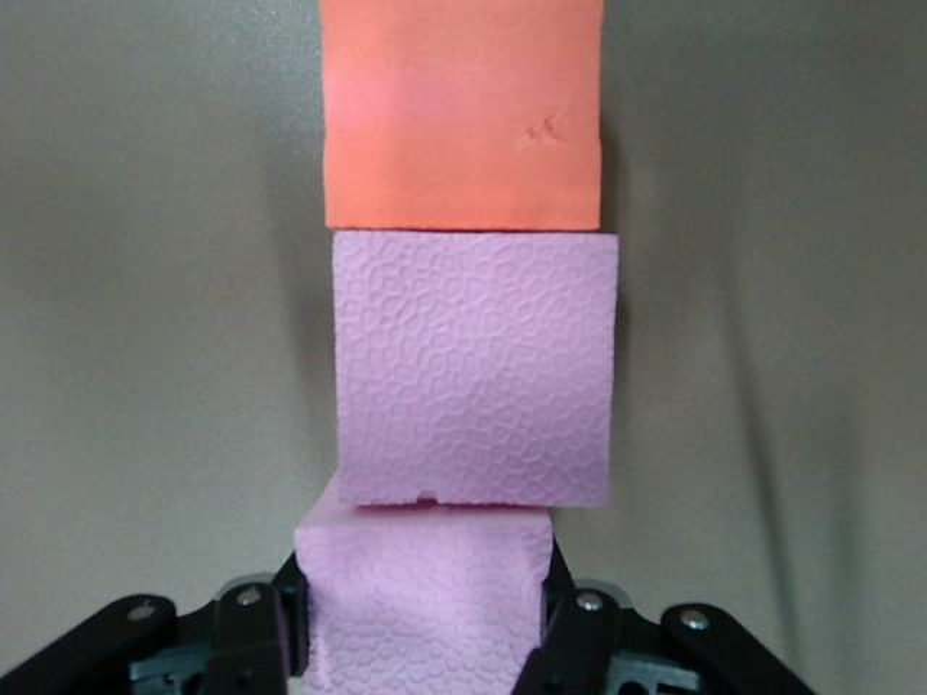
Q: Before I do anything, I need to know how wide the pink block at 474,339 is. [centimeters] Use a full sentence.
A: The width across the pink block at 474,339 works out to 5.8 cm.
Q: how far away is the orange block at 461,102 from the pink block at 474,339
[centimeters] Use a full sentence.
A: Measured in 3D, the distance from the pink block at 474,339 to the orange block at 461,102 is 4.9 cm.
